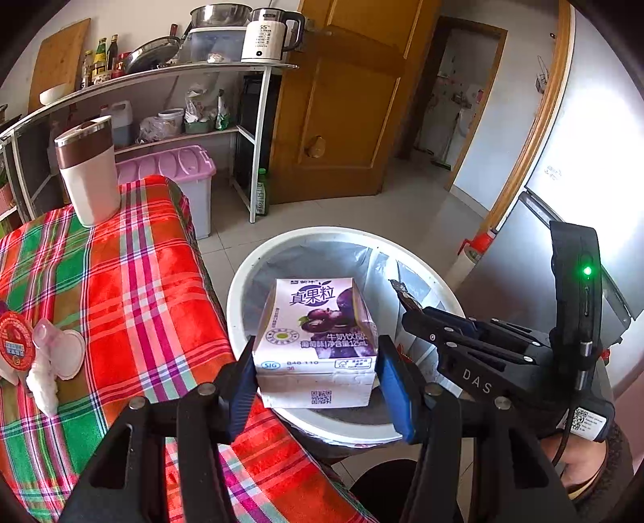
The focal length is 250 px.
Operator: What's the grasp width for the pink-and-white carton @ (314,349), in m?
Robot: 0.052
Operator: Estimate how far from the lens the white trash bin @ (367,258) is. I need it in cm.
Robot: 31.4
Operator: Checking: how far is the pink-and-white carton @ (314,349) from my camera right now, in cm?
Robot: 9.9
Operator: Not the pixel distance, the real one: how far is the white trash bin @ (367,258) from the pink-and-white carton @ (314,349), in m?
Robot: 0.231
